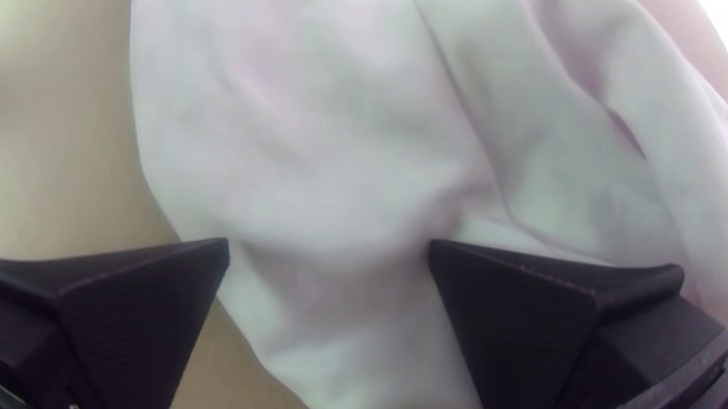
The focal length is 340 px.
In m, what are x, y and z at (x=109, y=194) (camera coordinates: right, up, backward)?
(-0.130, 0.001, -0.140)

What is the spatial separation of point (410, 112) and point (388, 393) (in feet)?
0.296

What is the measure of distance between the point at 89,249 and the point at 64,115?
84 millimetres

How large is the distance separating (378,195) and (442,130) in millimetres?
26

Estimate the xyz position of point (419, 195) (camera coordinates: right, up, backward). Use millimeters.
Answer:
(16, 2, -95)

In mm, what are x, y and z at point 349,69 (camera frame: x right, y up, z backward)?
(-4, 39, -93)

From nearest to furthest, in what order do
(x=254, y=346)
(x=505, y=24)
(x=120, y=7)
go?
(x=505, y=24) → (x=254, y=346) → (x=120, y=7)

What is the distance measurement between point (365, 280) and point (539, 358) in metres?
0.056

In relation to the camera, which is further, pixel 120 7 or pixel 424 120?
pixel 120 7

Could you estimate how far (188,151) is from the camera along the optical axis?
0.101 m

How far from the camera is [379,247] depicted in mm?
97

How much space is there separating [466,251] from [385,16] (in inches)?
2.85

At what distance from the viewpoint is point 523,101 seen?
0.088 meters

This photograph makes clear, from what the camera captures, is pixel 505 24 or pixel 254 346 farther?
pixel 254 346

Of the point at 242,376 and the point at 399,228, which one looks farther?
the point at 242,376

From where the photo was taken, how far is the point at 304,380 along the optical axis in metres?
0.105

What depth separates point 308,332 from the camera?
103 millimetres

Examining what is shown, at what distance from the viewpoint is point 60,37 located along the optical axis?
0.458 feet

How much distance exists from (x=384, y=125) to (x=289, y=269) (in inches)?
2.03

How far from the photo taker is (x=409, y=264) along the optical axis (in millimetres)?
101

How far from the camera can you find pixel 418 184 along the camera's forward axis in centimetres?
9.5

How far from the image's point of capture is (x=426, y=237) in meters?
0.099

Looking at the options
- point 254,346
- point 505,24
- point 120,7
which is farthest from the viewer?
point 120,7
